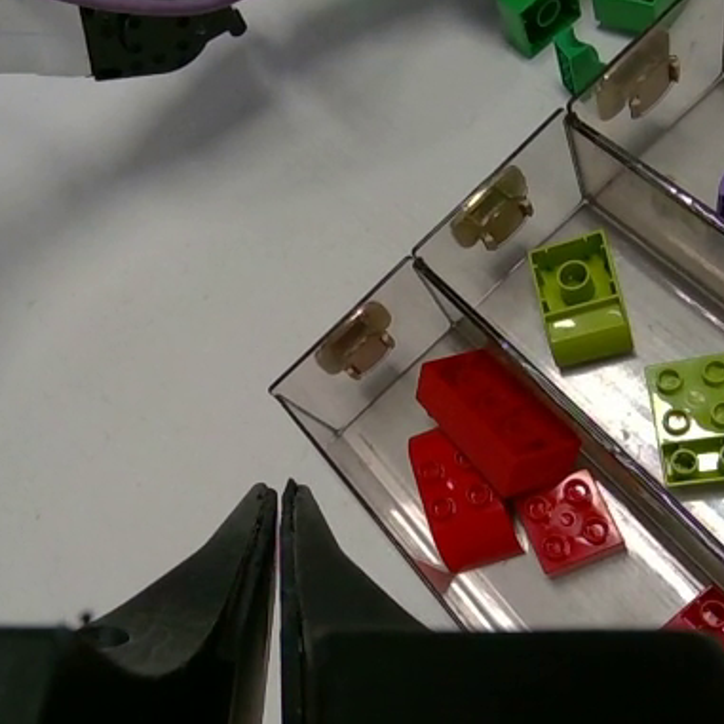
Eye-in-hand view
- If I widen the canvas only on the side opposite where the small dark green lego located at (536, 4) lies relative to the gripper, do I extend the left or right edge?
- left
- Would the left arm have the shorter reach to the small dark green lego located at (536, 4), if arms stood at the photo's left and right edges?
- no
